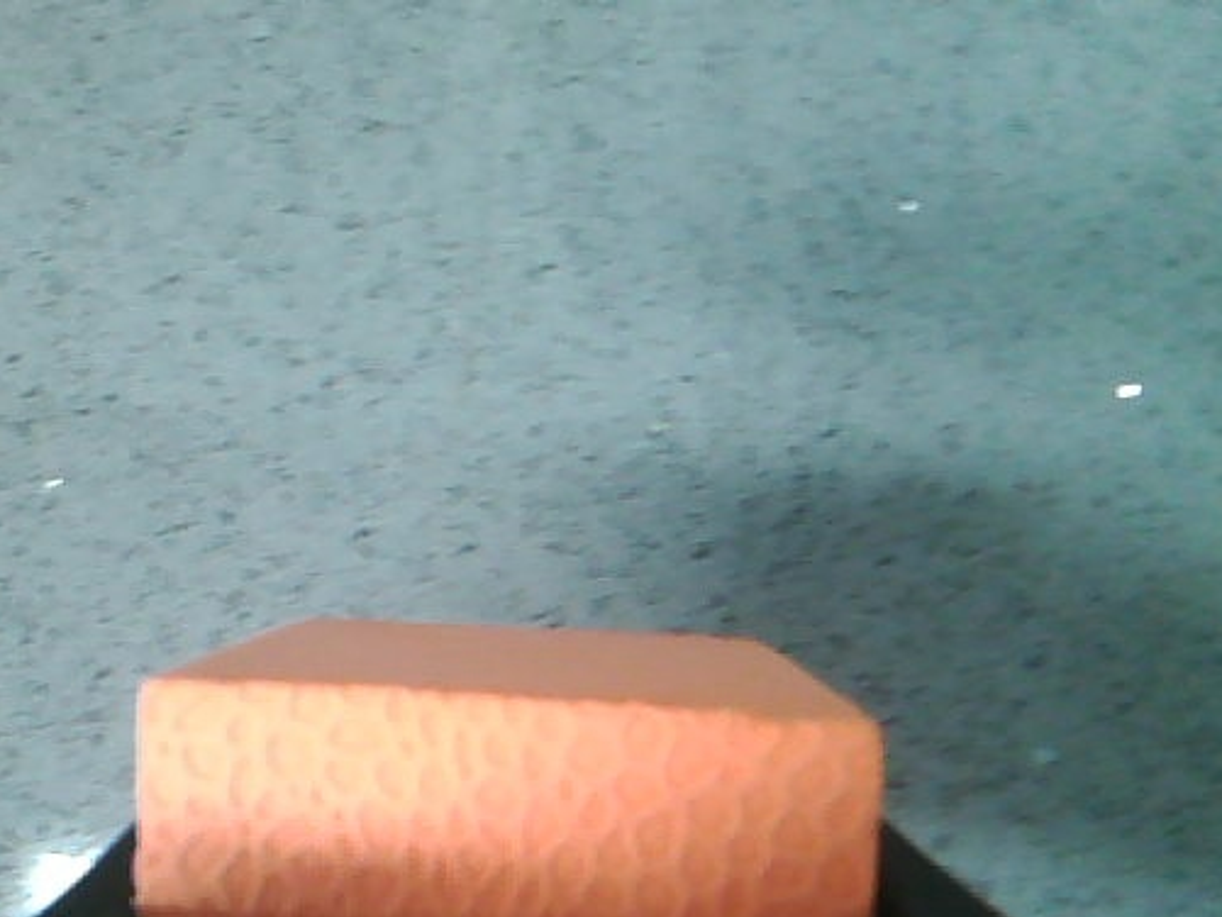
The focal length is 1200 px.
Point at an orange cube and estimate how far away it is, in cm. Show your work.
Position in the image: (496, 896)
Opposite edges: (137, 893), (871, 901)
Span in the image = sqrt((871 - 137)**2 + (901 - 893)**2) = 734 px
Physical span ~ 5.4 cm
Distance = focal length * physical span / span in the image = 1200 * 5.4 / 734 = 8.8 cm
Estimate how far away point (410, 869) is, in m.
0.089
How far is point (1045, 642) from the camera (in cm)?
24.5
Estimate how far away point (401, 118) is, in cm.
27.8
